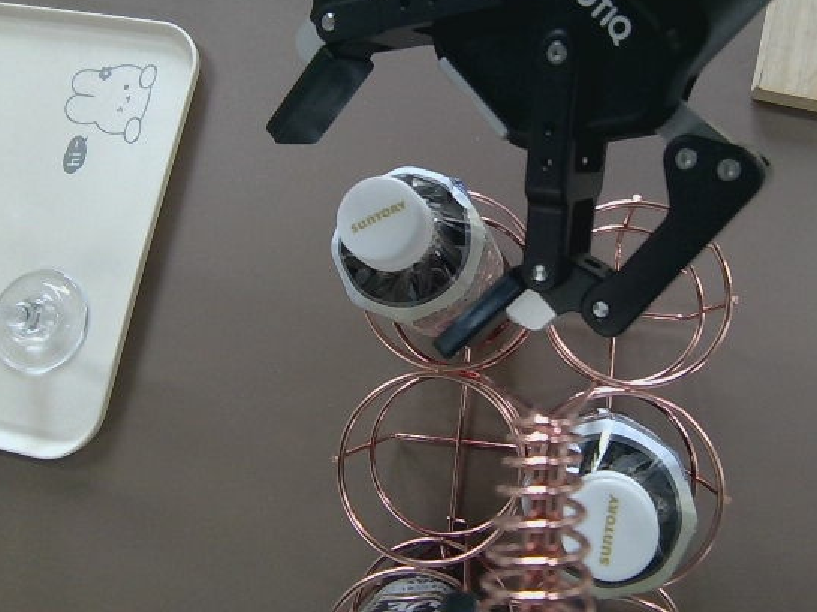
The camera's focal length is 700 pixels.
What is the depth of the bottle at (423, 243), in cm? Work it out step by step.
Actual span ≈ 6.3 cm
Edge pixels: (346, 288), (477, 213)
Span in pixels = √((477 - 346)² + (288 - 213)²) = 151 px
Distance from the camera = focal length · actual span / span in pixels = 700 · 6.3 / 151 = 29.2 cm
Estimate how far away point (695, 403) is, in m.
0.422
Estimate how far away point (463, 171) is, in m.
0.465
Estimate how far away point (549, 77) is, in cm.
19.1
